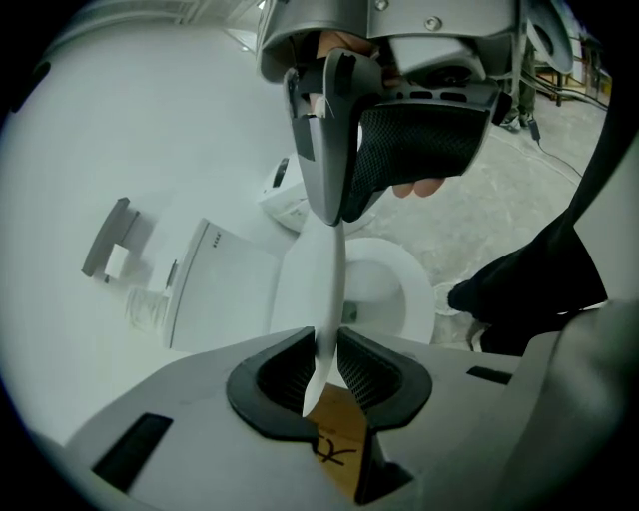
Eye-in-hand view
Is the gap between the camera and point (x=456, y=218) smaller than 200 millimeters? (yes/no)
no
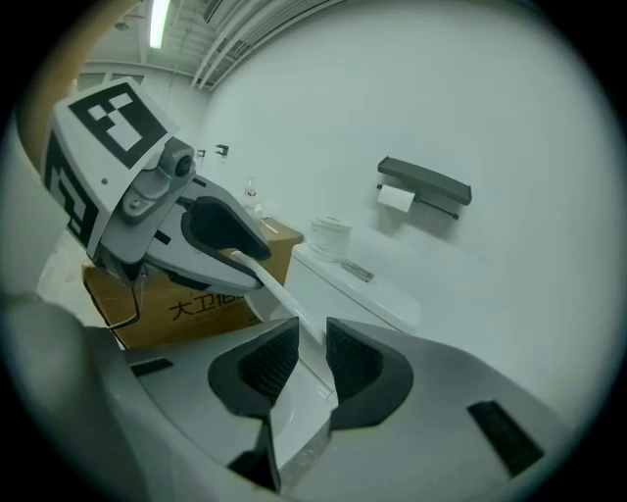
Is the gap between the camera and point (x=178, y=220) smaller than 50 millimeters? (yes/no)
no
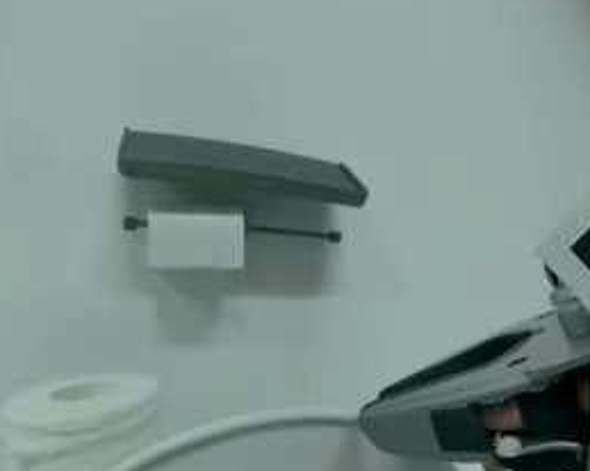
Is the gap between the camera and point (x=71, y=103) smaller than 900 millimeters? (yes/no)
yes
